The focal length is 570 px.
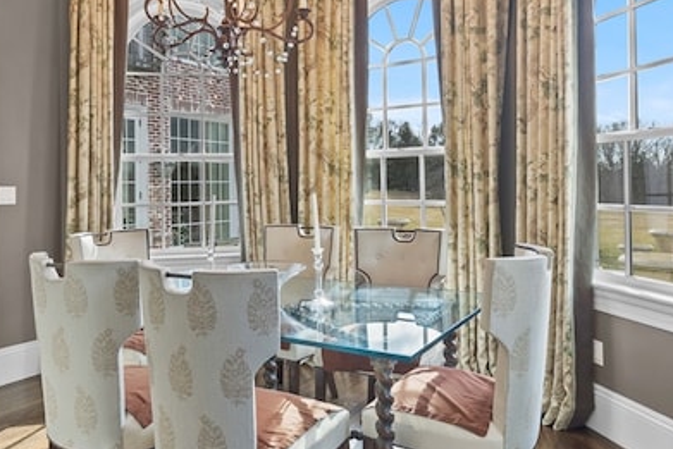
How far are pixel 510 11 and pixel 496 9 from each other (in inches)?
3.3

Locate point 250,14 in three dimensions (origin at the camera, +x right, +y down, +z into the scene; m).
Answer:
(-0.38, -0.94, 2.45)

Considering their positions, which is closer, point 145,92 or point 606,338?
point 606,338

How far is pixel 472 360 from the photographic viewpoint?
364 centimetres

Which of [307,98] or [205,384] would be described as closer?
[205,384]

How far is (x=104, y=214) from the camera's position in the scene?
4032mm

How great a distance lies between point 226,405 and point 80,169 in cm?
286

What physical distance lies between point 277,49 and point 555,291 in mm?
2585

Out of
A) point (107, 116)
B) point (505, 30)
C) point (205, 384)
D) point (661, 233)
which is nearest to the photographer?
point (205, 384)

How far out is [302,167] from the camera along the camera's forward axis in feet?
13.9

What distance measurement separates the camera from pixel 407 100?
13.6 ft

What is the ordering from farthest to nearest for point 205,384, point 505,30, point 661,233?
point 505,30
point 661,233
point 205,384

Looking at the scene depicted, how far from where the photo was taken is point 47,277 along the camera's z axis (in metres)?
1.92

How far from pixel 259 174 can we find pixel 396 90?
4.01 ft

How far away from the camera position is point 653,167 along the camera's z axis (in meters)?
2.83

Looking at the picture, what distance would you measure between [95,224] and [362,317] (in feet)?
8.31

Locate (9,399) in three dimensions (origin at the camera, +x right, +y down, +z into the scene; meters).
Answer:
(-2.00, 1.07, 3.45)

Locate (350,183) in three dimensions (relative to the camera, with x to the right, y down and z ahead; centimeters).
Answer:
(9, -30, 410)

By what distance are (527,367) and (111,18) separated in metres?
3.62

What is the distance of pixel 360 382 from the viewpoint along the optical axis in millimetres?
3760

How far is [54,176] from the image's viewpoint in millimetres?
3999

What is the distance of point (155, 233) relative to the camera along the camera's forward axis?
179 inches

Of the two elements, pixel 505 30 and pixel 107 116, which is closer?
pixel 505 30
